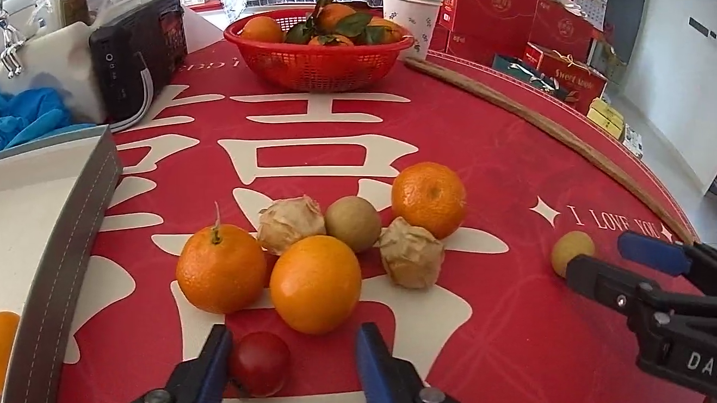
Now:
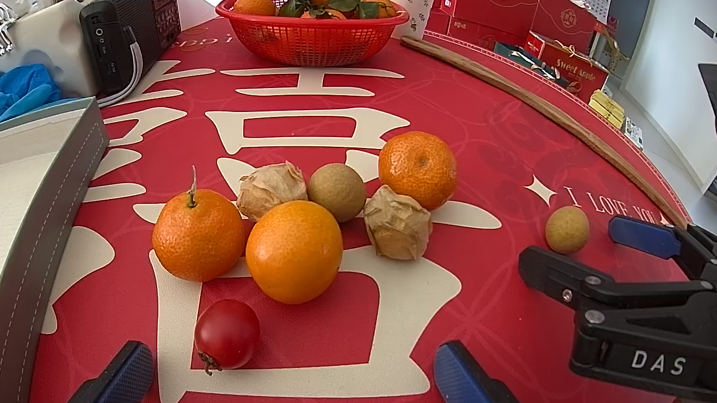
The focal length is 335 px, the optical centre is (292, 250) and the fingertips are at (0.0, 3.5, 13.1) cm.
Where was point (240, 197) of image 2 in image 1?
[259, 230]
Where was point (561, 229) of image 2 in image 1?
[565, 250]
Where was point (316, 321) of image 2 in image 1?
[337, 349]
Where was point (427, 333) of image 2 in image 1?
[441, 357]
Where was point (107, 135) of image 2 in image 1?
[120, 163]
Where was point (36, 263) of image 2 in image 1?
[57, 294]
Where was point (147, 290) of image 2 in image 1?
[171, 322]
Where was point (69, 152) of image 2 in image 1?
[86, 181]
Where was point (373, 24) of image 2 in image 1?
[380, 49]
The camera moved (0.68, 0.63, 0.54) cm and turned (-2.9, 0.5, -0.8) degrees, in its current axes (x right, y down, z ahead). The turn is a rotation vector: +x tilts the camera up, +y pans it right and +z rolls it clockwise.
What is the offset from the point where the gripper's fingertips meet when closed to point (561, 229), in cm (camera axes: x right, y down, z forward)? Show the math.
Same point in image 1: (565, 250)
Lens distortion: too large to triangulate
Estimated depth ≈ 12.8 cm
Right of the camera ≈ 13.5 cm
Down from the camera ≈ -1.1 cm
From the fingertips = (right, down, depth) - fingertips = (13.5, -1.1, 12.8) - (0.0, 3.5, 13.1) = (13.5, -4.6, -0.3) cm
Between the fingers? no
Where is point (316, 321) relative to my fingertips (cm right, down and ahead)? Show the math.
Same point in image 1: (337, 349)
Lens distortion: small
Without the rotation = (337, 349) rotated by (2.9, -0.5, 0.8) degrees = (332, 331)
Shift in x = 332 - 316 = 16 px
Pixels from centre = 332 - 292 = 40 px
Depth = (focal length * move right - pixels from centre * move ahead) / shift = (335 * 0.68 - 40 * 0.54) / 16 = (227.8 - 21.6) / 16 = 206.2 / 16 = 12.9 cm
Right of the camera = (x - centre x) * depth / focal length = (316 - 292) * 12.9 / 335 = 0.9 cm
Down from the camera = (y - centre y) * depth / focal length = (321 - 250) * 12.9 / 335 = 2.7 cm
From the fingertips = (right, down, depth) - fingertips = (0.9, 2.7, 12.9) - (0.0, 3.5, 13.1) = (0.9, -0.8, -0.2) cm
Between the fingers? yes
